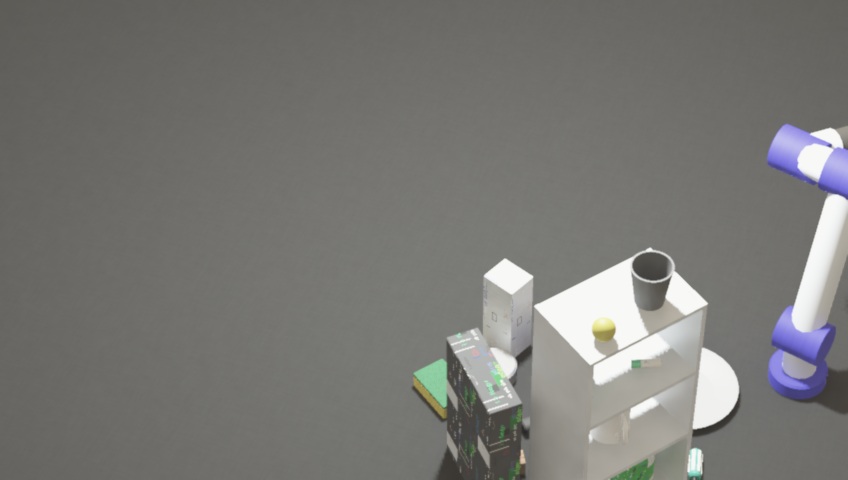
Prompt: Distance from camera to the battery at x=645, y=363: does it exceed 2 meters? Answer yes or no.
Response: Yes.

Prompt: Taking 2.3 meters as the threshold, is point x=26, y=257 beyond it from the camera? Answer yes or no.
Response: Yes.

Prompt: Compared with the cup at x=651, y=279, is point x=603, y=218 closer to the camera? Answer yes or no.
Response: No.

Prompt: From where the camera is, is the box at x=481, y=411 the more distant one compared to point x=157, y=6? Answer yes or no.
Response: No.

